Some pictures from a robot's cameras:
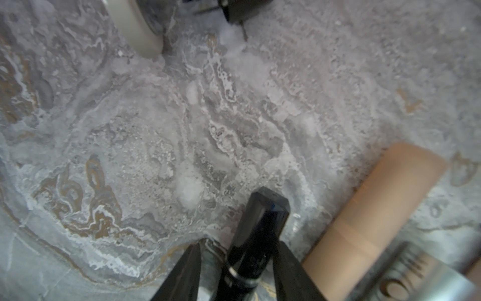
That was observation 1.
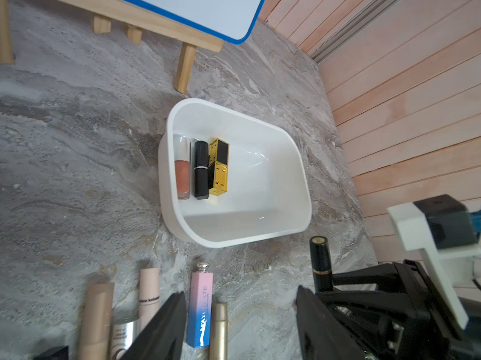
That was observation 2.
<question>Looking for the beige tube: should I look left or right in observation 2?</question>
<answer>left</answer>
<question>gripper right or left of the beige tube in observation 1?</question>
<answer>left</answer>
